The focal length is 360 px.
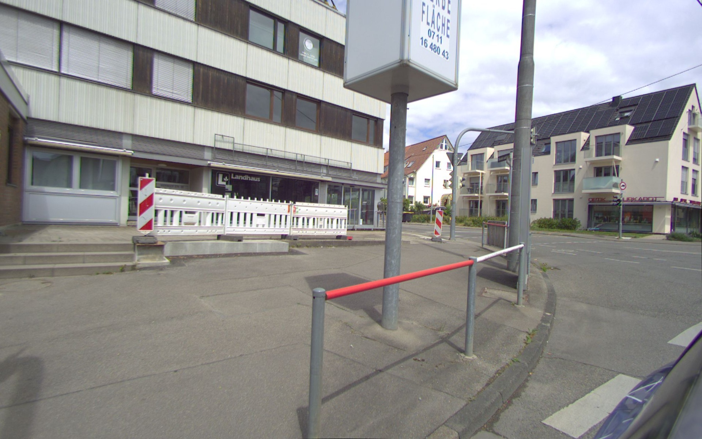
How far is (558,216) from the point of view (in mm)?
35578

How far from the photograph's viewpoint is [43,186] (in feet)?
36.0

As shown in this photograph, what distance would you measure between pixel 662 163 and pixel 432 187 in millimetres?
32472

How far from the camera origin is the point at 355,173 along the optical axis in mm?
19104

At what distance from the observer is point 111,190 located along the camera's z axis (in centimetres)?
1239

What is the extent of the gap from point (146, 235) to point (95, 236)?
62.9 inches

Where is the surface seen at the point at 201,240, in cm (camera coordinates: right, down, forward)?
(-338, 57, 845)

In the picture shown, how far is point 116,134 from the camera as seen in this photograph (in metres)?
12.2

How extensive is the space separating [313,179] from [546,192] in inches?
1151

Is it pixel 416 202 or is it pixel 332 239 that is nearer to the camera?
pixel 332 239

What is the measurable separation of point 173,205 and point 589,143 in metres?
35.7

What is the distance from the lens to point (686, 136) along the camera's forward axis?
3003cm

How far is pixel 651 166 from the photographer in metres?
29.6

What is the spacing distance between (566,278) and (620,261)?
4336 mm

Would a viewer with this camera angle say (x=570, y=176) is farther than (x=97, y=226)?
Yes

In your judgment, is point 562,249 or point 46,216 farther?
point 562,249

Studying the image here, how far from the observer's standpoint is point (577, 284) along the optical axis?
763cm

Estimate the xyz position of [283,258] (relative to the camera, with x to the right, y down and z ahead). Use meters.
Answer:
(-1.50, 0.98, 8.61)

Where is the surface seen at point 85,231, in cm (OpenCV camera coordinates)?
(-675, 41, 938)

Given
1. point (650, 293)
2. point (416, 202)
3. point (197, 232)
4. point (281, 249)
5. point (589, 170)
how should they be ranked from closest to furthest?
point (650, 293) < point (197, 232) < point (281, 249) < point (589, 170) < point (416, 202)

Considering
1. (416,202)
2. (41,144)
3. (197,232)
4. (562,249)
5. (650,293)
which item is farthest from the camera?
(416,202)

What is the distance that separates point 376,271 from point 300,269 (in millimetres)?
1568

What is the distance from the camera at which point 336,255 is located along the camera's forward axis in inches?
376
